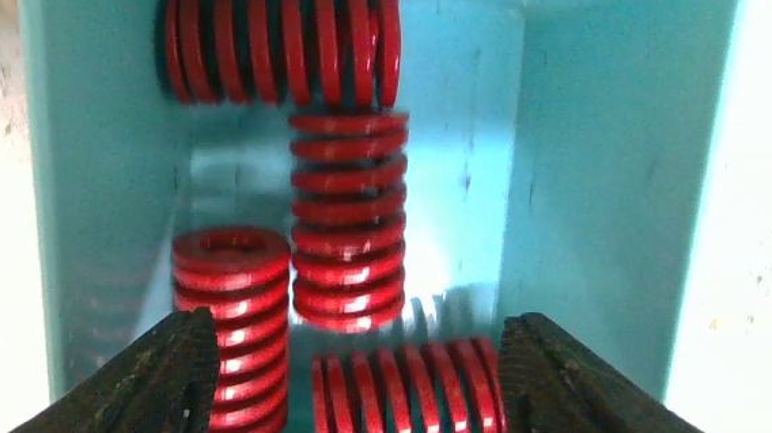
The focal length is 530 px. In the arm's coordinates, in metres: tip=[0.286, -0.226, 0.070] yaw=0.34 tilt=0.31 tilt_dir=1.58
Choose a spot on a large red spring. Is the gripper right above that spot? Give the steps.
Large red spring: pixel (230, 269)
Spot straight below the gripper: (351, 277)
Offset right in the image ≈ -0.027 m
Offset up in the image ≈ 0.003 m
Image right, in the arm's axes = (cos(yaw), sin(yaw)) = (cos(0.34), sin(0.34)) = (0.943, 0.333)
Image up, in the arm's axes = (-sin(yaw), cos(yaw)) = (-0.333, 0.943)
Move = offset right × image right + offset up × image up = -0.027 × (0.943, 0.333) + 0.003 × (-0.333, 0.943) = (-0.026, -0.006) m
Target = tip + move = (0.286, -0.226) + (-0.026, -0.006) = (0.260, -0.232) m
Distance to move = √((-0.026)² + (-0.006)²) = 0.027 m
Lined up (within 0.02 m)? 0.027 ≥ 0.02, so no
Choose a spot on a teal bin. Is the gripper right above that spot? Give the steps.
Teal bin: pixel (567, 25)
Spot straight below the gripper: (351, 277)
Offset right in the image ≈ 0.053 m
Offset up in the image ≈ 0.060 m
Image right, in the arm's axes = (cos(yaw), sin(yaw)) = (cos(0.34), sin(0.34)) = (0.943, 0.333)
Image up, in the arm's axes = (-sin(yaw), cos(yaw)) = (-0.333, 0.943)
Move = offset right × image right + offset up × image up = 0.053 × (0.943, 0.333) + 0.060 × (-0.333, 0.943) = (0.030, 0.074) m
Target = tip + move = (0.286, -0.226) + (0.030, 0.074) = (0.316, -0.152) m
Distance to move = √(0.030² + 0.074²) = 0.080 m
Lined up (within 0.02 m)? 0.080 ≥ 0.02, so no
